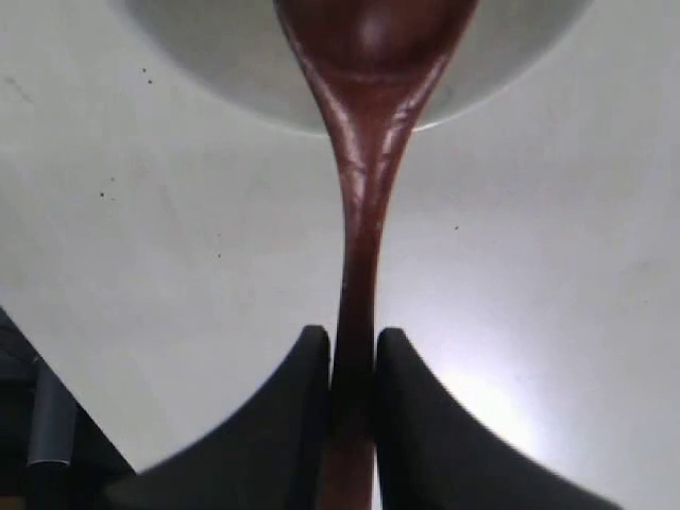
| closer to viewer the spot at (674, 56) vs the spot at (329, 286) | the spot at (674, 56) |
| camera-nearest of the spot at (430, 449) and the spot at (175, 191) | the spot at (430, 449) |
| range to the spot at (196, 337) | 29 cm |
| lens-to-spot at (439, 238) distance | 25 cm |
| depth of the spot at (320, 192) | 23 cm |
